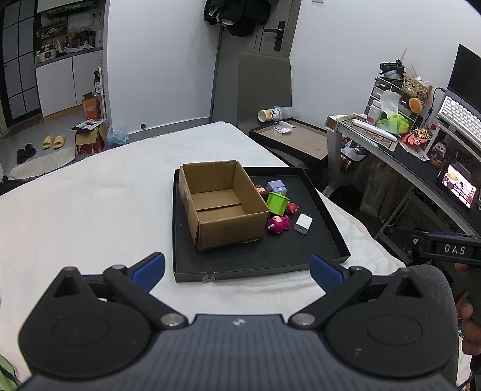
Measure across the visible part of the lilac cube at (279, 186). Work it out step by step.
Actual size ≈ 5.3 cm
Endpoints: (267, 183), (286, 189)
Size in the image = √((286 - 267)² + (189 - 183)²) = 20 px
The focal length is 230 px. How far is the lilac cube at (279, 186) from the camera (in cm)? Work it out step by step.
Depth = focal length · actual size / size in the image = 230 · 5.3 / 20 = 61.0 cm
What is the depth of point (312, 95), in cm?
105.9
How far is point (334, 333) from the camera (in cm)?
5.0
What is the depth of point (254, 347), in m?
0.048
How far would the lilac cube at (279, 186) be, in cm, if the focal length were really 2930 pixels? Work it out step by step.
Depth = focal length · actual size / size in the image = 2930 · 5.3 / 20 = 776.5 cm
